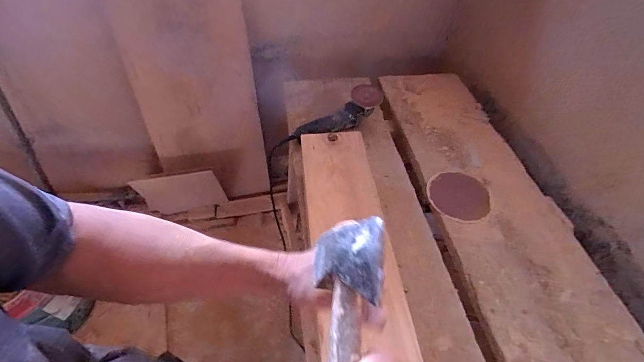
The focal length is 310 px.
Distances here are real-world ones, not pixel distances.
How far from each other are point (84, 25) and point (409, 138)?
123.3 cm

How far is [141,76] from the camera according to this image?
131.9cm

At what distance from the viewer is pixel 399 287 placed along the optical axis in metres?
0.547

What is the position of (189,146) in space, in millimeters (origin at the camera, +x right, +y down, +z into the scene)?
(-618, -159, 1464)

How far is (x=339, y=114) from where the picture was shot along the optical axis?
3.323 ft

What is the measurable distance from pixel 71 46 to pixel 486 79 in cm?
154.6

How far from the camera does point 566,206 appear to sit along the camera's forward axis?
883mm

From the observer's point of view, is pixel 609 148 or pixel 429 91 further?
pixel 429 91

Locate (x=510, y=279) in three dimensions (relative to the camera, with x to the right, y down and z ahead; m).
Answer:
(0.422, 0.222, 0.705)

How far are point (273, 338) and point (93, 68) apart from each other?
4.191 ft

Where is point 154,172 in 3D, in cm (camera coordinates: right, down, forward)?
(-78.8, -4.0, 147.6)

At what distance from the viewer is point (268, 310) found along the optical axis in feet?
4.343

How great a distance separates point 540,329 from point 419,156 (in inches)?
20.90

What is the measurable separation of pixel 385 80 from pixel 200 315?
1243 millimetres

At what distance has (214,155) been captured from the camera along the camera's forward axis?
1524mm

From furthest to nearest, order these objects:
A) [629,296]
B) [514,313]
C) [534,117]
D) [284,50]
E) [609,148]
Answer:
[284,50] > [534,117] > [609,148] > [629,296] > [514,313]

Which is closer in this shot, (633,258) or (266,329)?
(633,258)

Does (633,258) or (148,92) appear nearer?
(633,258)

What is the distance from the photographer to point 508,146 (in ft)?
3.338

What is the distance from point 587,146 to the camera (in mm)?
907

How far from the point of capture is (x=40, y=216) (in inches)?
10.77

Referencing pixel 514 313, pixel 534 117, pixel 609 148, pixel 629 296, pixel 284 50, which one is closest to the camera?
pixel 514 313

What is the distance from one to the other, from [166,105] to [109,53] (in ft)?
0.896
